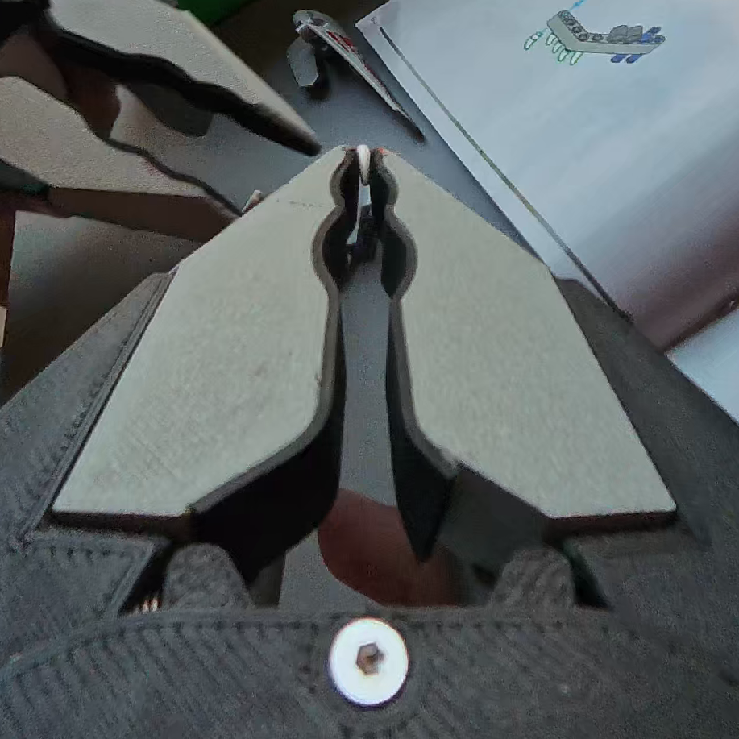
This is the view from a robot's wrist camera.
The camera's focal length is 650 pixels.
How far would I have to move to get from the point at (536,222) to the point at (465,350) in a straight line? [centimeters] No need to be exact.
9

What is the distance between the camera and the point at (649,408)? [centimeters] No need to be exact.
8

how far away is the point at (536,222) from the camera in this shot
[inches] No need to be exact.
6

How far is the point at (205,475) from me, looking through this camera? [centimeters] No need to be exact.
7

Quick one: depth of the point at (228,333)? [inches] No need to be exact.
3

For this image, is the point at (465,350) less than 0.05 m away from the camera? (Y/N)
N.

